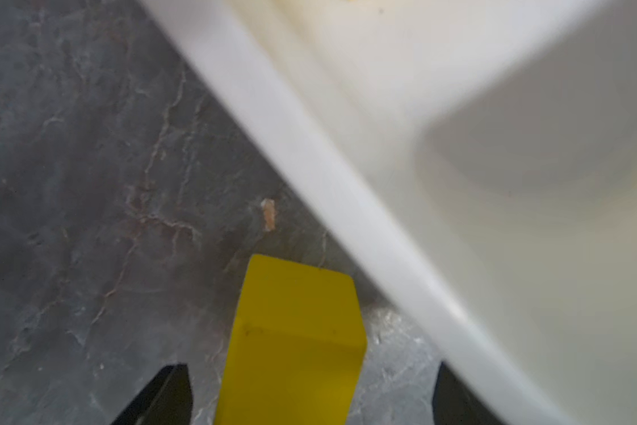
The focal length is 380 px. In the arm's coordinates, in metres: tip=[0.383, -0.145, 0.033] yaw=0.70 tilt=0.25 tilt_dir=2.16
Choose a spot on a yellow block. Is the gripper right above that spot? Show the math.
Yellow block: at (298, 341)
Spot straight below the gripper: (309, 389)
Error right in the image ≈ -0.003 m
Error up in the image ≈ 0.020 m
Image right, in the arm's axes = (cos(yaw), sin(yaw)) = (cos(0.70), sin(0.70)) = (0.765, 0.644)
Image up, in the arm's axes = (-sin(yaw), cos(yaw)) = (-0.644, 0.765)
Move = error right × image right + error up × image up = -0.003 × (0.765, 0.644) + 0.020 × (-0.644, 0.765) = (-0.015, 0.013) m
New position = tip + move = (0.383, -0.145) + (-0.015, 0.013) = (0.368, -0.132) m
Distance to move = √((-0.015)² + 0.013²) = 0.01985 m
Lined up (within 0.02 m)? 0.01985 < 0.02, so yes
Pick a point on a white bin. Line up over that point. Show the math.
White bin: at (560, 125)
Spot straight below the gripper: (309, 389)
Error right in the image ≈ 0.064 m
Error up in the image ≈ 0.060 m
Image right, in the arm's axes = (cos(yaw), sin(yaw)) = (cos(0.70), sin(0.70)) = (0.765, 0.644)
Image up, in the arm's axes = (-sin(yaw), cos(yaw)) = (-0.644, 0.765)
Move = error right × image right + error up × image up = 0.064 × (0.765, 0.644) + 0.060 × (-0.644, 0.765) = (0.010, 0.087) m
New position = tip + move = (0.383, -0.145) + (0.010, 0.087) = (0.393, -0.058) m
Distance to move = √(0.010² + 0.087²) = 0.088 m
Lined up to begin with (within 0.02 m)? 0.088 ≥ 0.02, so no
